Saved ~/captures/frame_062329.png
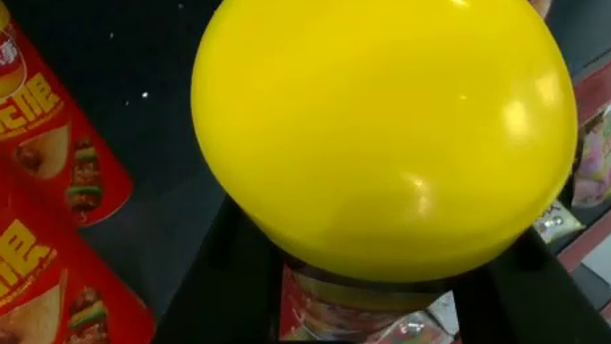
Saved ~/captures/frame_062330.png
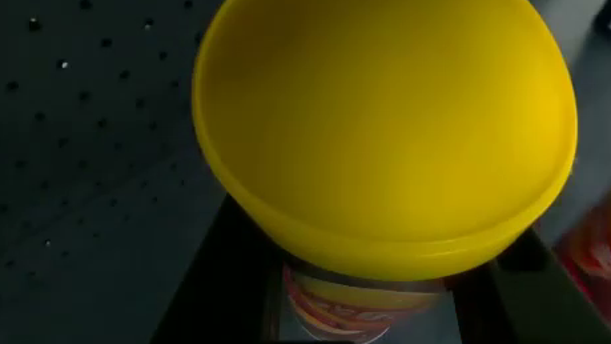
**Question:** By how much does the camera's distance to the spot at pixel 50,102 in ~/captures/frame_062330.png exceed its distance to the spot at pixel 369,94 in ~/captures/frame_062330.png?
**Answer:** The depth gap between the spot at pixel 369,94 in ~/captures/frame_062330.png and the farther spot at pixel 50,102 in ~/captures/frame_062330.png is 19.0 centimeters.

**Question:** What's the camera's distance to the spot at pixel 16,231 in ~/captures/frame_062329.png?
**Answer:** The range from the camera to the spot at pixel 16,231 in ~/captures/frame_062329.png is 19.0 centimeters.

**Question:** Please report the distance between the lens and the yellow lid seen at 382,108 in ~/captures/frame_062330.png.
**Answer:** Seen from the camera, the yellow lid seen at 382,108 in ~/captures/frame_062330.png lies at a depth of 7.1 centimeters.

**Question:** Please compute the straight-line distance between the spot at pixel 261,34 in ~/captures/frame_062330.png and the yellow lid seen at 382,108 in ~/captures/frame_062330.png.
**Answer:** As the crow flies, the spot at pixel 261,34 in ~/captures/frame_062330.png to the yellow lid seen at 382,108 in ~/captures/frame_062330.png is 2.6 centimeters.

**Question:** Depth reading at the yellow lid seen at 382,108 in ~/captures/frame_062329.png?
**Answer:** The camera is separated from the yellow lid seen at 382,108 in ~/captures/frame_062329.png by 6.8 centimeters.

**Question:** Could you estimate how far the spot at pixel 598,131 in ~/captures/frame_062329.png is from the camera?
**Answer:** From where the picture was taken, the spot at pixel 598,131 in ~/captures/frame_062329.png is about 66.6 centimeters away.

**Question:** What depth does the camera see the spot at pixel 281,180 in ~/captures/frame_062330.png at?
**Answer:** From the lens, the spot at pixel 281,180 in ~/captures/frame_062330.png is about 6.7 centimeters away.

